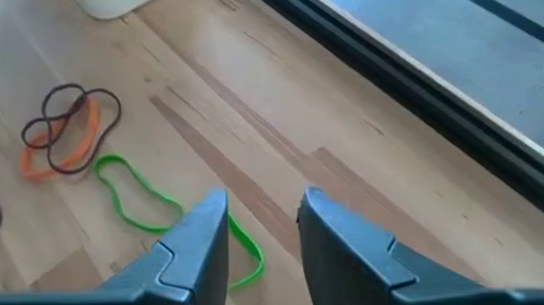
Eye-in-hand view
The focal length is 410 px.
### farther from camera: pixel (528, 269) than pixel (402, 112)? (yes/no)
No.

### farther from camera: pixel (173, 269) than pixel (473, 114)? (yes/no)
No.

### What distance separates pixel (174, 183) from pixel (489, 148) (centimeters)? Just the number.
21.0

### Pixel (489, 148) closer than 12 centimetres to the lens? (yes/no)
No.

